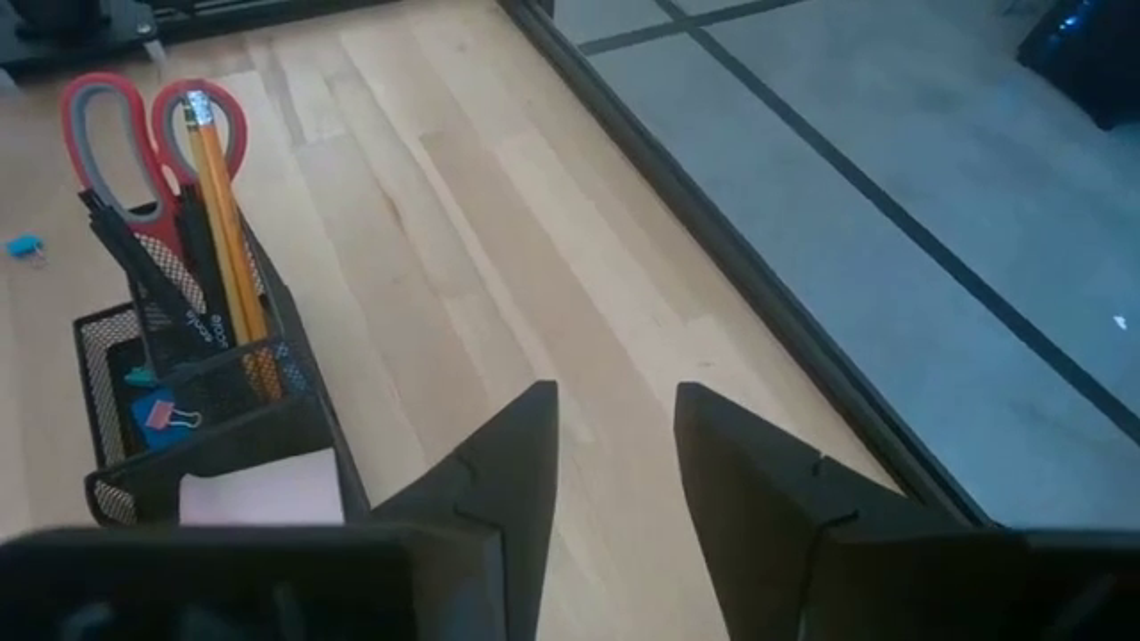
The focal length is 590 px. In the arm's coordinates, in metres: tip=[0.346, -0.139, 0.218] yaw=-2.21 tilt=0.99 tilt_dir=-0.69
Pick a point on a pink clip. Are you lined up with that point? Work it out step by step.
Pink clip: pixel (161, 413)
Where the gripper would land if lowered vertically: (557, 616)
Gap right in the picture: about -0.209 m
Gap up in the picture: about 0.086 m
Picture right, in the arm's axes = (cos(yaw), sin(yaw)) = (cos(-2.21), sin(-2.21)) = (-0.597, -0.803)
Picture up, in the arm's axes = (-sin(yaw), cos(yaw)) = (0.803, -0.597)
Move = gap right * picture right + gap up * picture up = -0.209 * (-0.597, -0.803) + 0.086 * (0.803, -0.597) = (0.194, 0.116) m
New position = tip + move = (0.346, -0.139) + (0.194, 0.116) = (0.540, -0.023) m
Distance to move = sqrt(0.194^2 + 0.116^2) = 0.226 m
Lined up (within 0.02 m)? 0.226 >= 0.02, so no
